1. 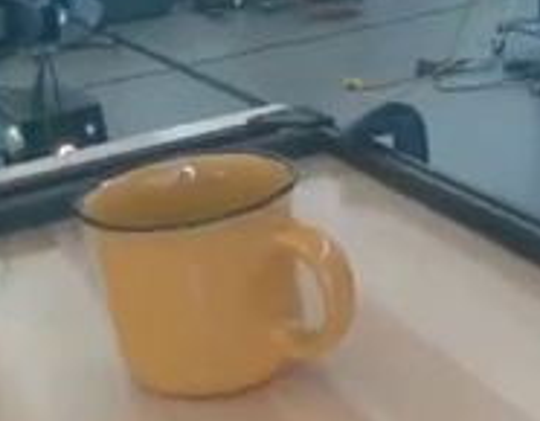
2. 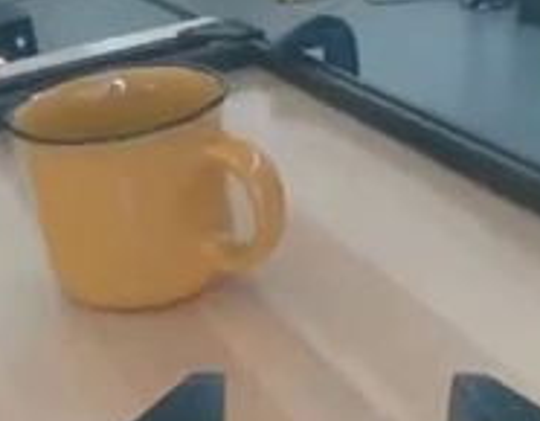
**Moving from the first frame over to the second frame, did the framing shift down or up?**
down

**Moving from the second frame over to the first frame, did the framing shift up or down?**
up

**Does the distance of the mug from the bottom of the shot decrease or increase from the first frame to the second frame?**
increase

